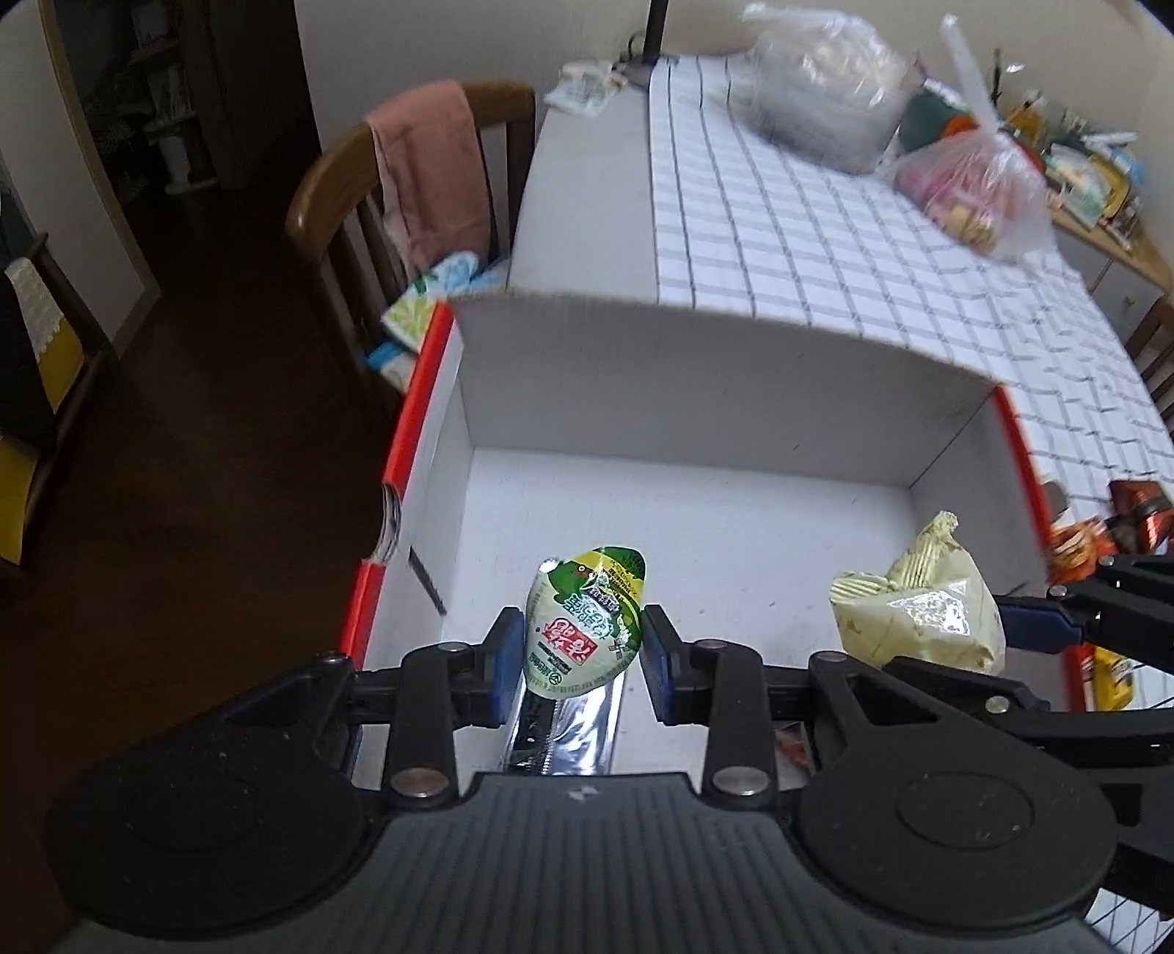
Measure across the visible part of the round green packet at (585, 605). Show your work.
True span ~ 3.8 cm
Endpoints: (584, 692), (586, 553)
Span in pixels = sqrt((586 - 584)**2 + (692 - 553)**2) = 139 px
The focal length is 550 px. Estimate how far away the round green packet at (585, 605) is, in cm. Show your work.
Depth = focal length * true span / span in pixels = 550 * 3.8 / 139 = 15.0 cm
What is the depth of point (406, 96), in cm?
51.7
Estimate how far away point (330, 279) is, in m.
0.499
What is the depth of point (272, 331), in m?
1.359
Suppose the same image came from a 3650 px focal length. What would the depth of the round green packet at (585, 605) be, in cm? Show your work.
Depth = focal length * true span / span in pixels = 3650 * 3.8 / 139 = 99.8 cm
